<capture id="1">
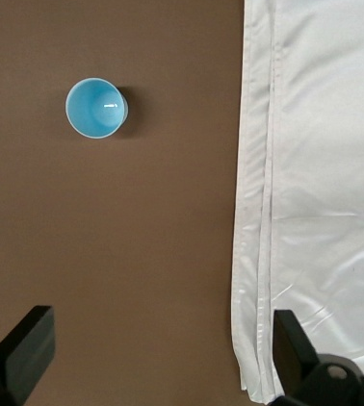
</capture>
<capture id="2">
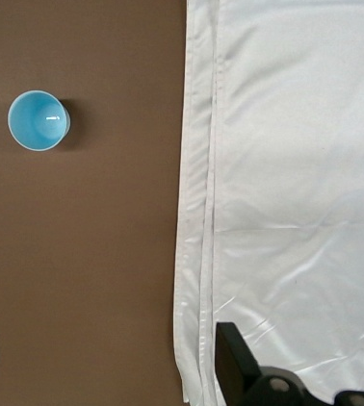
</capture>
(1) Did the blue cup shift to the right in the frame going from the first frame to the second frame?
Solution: no
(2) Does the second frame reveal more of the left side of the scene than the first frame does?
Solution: no
